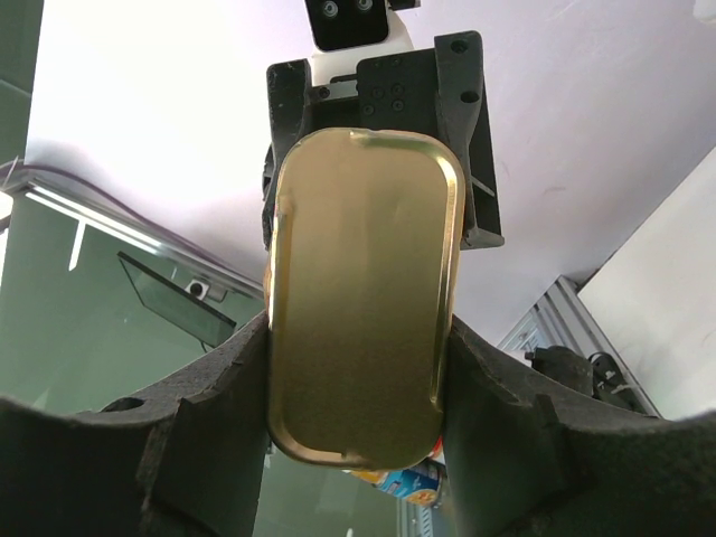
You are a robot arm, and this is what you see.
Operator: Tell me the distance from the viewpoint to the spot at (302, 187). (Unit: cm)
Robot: 11.9 cm
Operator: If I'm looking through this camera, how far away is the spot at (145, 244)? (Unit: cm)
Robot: 79.4 cm
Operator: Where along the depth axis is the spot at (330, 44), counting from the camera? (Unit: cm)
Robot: 23.7 cm
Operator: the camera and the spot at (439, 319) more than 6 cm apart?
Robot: yes
